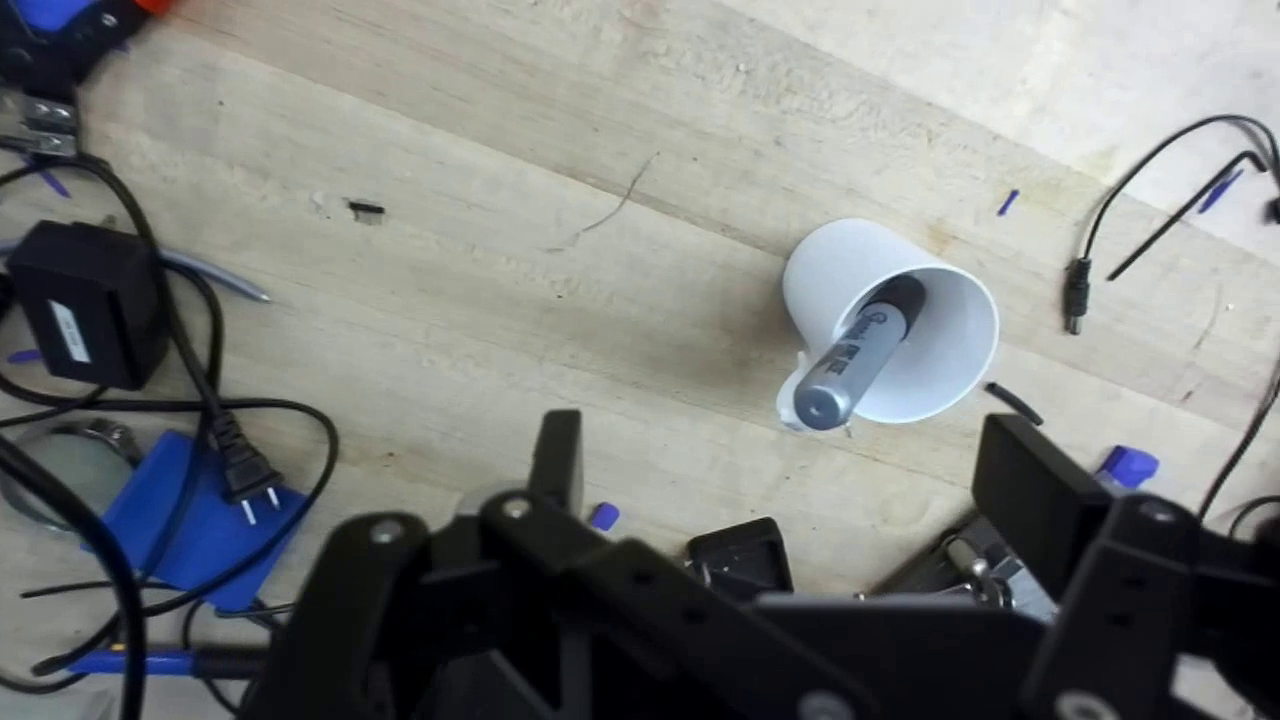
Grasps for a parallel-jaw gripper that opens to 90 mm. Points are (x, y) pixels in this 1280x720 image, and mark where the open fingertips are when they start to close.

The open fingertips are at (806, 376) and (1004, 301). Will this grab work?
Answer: No

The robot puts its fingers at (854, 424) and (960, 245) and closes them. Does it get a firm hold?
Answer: Yes

